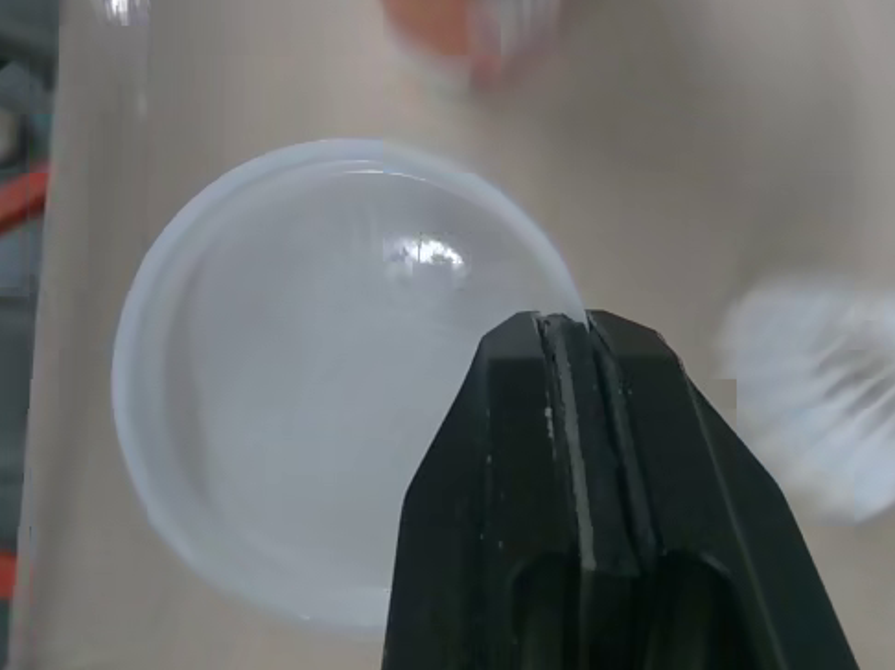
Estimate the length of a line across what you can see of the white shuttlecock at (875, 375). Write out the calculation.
Actual size ≈ 6.2 cm
Edge pixels: (875, 291), (875, 514)
Size in pixels = 514 − 291 = 223 px
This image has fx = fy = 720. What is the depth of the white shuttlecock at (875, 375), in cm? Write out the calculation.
Depth = focal length × actual size ÷ size in pixels = 720 × 6.2 ÷ 223 = 20.0 cm
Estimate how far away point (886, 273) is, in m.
0.210
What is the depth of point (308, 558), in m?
0.107
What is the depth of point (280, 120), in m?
0.212
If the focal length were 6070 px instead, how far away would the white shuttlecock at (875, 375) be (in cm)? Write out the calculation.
Depth = focal length × actual size ÷ size in pixels = 6070 × 6.2 ÷ 223 = 168.8 cm
